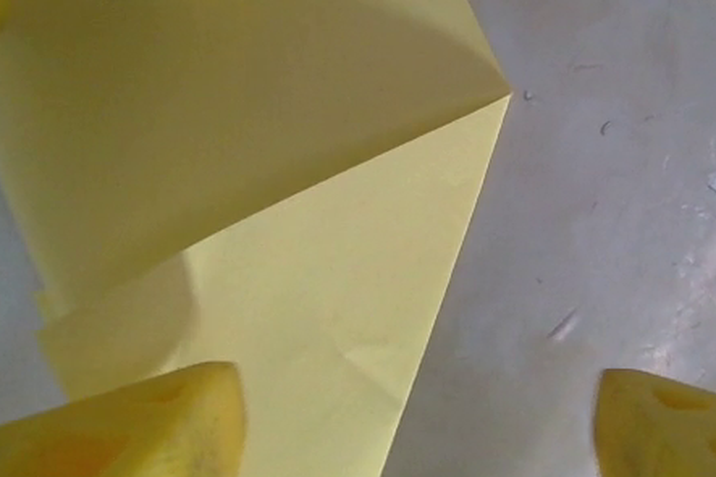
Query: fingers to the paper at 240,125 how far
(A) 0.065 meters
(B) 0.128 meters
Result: A
